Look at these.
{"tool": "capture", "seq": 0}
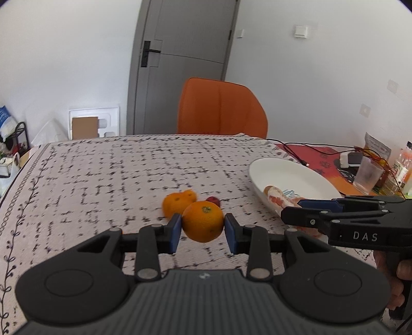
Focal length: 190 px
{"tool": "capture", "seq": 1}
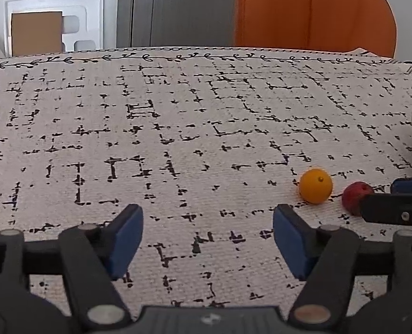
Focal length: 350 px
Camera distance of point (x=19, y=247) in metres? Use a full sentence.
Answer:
The distance between the lens and point (x=19, y=247) is 0.083 m.
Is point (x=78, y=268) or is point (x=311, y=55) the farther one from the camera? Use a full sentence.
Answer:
Comparing point (x=78, y=268) with point (x=311, y=55), the object at greater depth is point (x=311, y=55).
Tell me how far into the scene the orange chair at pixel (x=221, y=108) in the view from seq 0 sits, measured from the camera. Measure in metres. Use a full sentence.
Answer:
The camera depth at the orange chair at pixel (x=221, y=108) in the view from seq 0 is 0.859 m.
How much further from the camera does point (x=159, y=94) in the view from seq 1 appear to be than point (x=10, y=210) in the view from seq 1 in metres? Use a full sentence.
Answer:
From the viewpoint, point (x=159, y=94) in the view from seq 1 is farther than point (x=10, y=210) in the view from seq 1 by approximately 0.136 m.
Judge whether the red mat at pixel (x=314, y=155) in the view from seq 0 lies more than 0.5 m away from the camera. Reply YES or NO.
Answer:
YES
